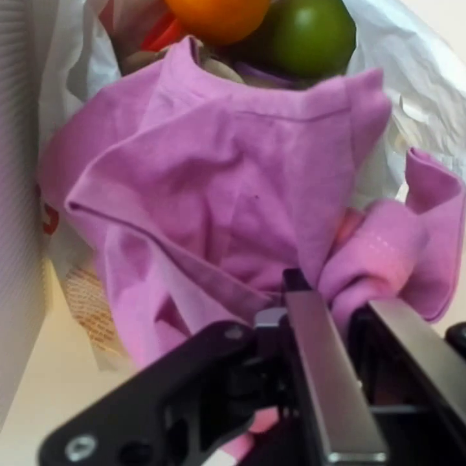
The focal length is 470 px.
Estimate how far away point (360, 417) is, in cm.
7.9
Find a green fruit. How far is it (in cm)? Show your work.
Location: (313, 35)
Edge pixels: (260, 39), (355, 39)
Size in pixels = 355 - 260 = 95 px
Physical size ≈ 6.6 cm
Depth = focal length * physical size / size in pixels = 470 * 6.6 / 95 = 32.7 cm
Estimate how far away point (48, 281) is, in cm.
40.6
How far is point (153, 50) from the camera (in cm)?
34.1
